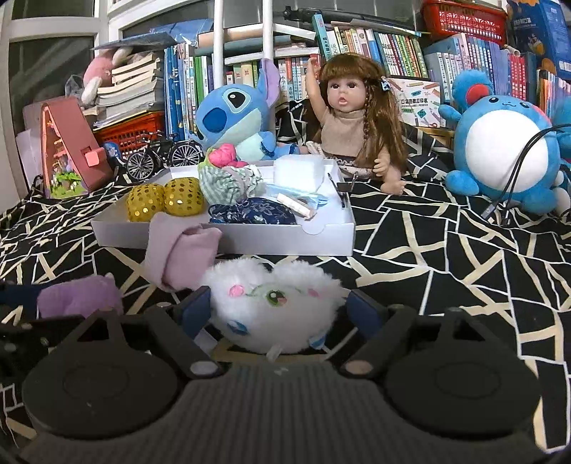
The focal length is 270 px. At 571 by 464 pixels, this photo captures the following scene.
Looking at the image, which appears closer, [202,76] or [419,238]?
[419,238]

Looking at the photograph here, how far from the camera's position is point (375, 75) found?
355 mm

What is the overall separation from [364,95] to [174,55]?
1.365 ft

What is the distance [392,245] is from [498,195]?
0.815 ft

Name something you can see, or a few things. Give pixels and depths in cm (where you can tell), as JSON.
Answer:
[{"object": "folded pale lilac cloth", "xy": [182, 257], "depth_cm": 18.9}, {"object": "white shallow box", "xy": [285, 239], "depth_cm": 24.2}, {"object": "fluffy white plush", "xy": [274, 310]}]

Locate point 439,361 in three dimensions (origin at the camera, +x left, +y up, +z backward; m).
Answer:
(-0.042, -0.036, -0.056)

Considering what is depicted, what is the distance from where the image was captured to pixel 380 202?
0.347 meters

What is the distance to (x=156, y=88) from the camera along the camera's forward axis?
49.1 centimetres

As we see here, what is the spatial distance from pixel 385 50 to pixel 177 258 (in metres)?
0.580

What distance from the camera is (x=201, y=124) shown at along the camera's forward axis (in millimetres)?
430

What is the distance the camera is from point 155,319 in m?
0.086

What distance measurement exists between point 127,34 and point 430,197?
3.486 ft

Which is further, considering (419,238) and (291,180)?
(291,180)

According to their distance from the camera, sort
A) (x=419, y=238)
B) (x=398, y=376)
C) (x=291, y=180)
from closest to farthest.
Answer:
1. (x=398, y=376)
2. (x=419, y=238)
3. (x=291, y=180)

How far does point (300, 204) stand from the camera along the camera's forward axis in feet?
0.979

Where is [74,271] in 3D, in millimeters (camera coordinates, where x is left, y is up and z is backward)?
(242, -51, -236)

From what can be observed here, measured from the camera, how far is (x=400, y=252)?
0.244m

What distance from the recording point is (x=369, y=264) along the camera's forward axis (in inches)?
9.10
